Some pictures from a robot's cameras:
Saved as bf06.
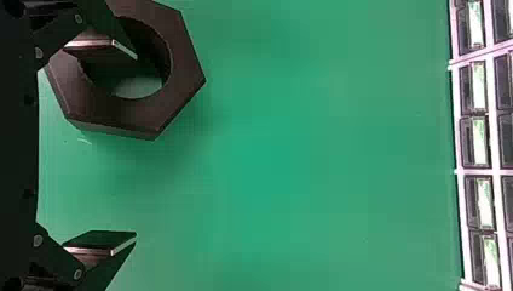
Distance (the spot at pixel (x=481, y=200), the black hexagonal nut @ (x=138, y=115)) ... 0.440 m.
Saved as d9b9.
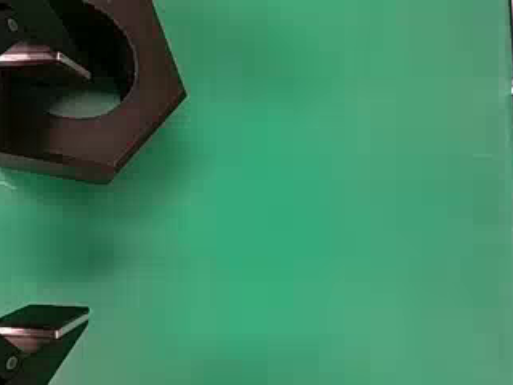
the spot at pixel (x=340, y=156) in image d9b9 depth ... 0.278 m.
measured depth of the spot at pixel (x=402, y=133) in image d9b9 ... 0.312 m.
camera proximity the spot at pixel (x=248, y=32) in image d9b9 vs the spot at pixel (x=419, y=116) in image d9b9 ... The spot at pixel (x=248, y=32) in image d9b9.
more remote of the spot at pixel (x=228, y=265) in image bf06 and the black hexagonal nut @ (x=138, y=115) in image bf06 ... The spot at pixel (x=228, y=265) in image bf06.
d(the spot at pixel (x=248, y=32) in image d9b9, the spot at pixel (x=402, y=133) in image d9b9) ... 0.163 m.
